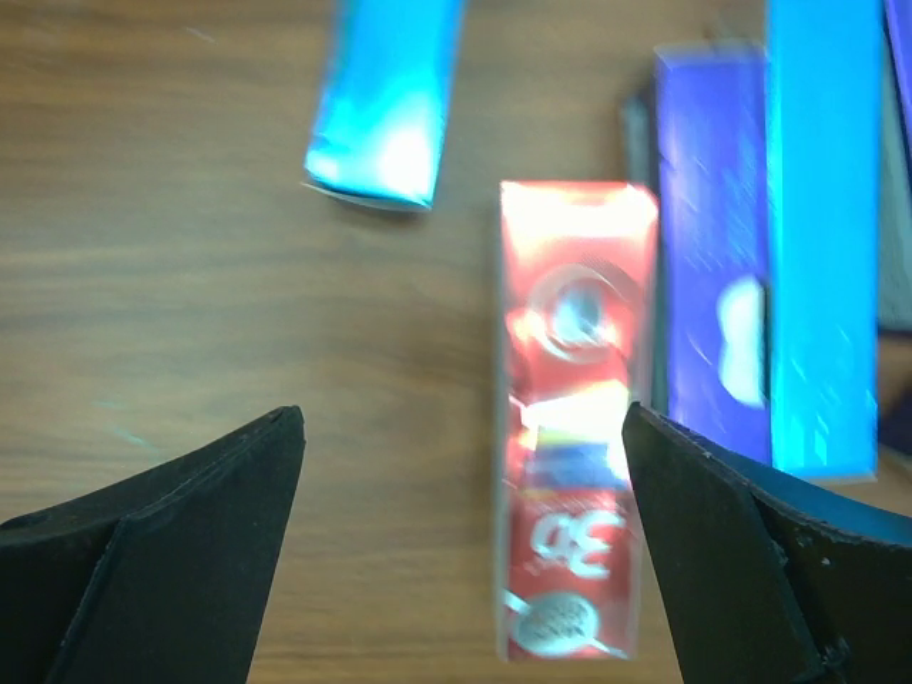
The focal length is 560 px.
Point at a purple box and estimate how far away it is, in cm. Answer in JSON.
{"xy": [710, 89], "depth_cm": 19.9}
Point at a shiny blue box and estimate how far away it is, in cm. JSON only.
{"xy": [375, 150], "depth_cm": 19.4}
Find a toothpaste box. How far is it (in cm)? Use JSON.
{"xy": [577, 241], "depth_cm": 21.1}
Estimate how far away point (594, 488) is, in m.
0.226
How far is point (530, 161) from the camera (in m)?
0.245
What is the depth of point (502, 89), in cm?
24.0
